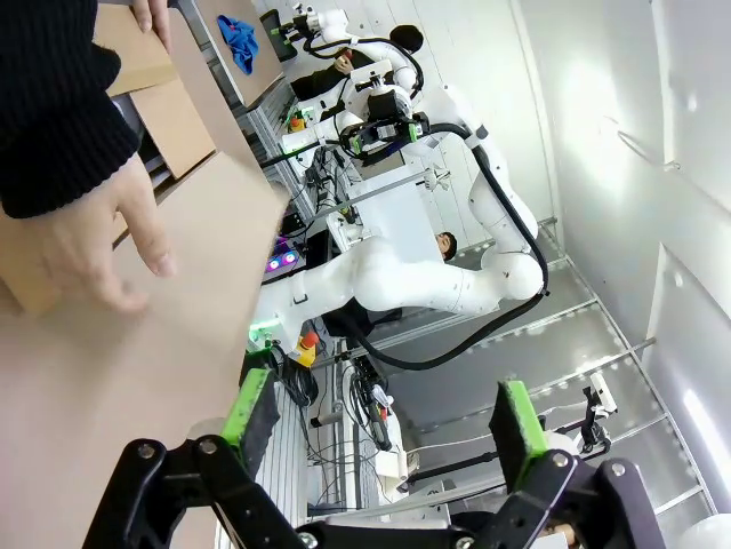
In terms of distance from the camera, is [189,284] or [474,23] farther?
[474,23]

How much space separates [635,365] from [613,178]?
1.381m

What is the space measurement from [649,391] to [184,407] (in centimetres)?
306.9

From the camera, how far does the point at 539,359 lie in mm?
2858

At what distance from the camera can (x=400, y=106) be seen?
705mm

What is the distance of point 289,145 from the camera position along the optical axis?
71.84 inches

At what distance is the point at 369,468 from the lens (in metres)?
1.079

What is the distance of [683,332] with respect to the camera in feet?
6.651

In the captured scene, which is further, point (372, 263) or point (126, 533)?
point (372, 263)

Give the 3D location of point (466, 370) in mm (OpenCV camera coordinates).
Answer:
(767, 678, 3037)

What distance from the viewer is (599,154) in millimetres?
2442

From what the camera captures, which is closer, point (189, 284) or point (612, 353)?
point (189, 284)

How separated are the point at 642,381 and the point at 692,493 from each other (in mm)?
949

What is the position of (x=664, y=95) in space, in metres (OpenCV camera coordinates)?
(1.520, -0.941, 1.564)

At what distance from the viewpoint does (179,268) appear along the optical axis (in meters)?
0.556

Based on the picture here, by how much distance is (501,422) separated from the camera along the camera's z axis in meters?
0.129

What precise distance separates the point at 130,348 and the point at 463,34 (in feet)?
10.247
